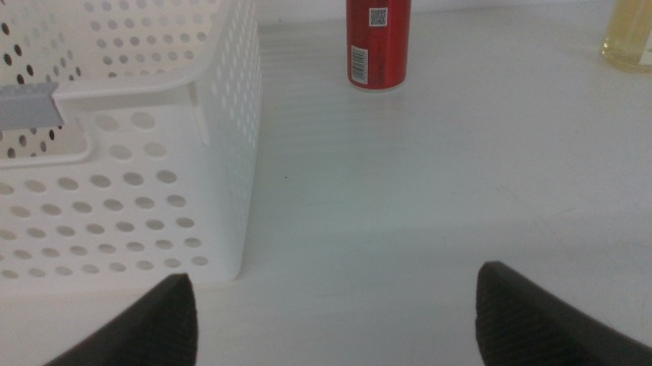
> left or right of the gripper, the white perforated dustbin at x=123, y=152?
Left.
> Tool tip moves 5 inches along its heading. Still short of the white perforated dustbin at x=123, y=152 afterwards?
Nope.
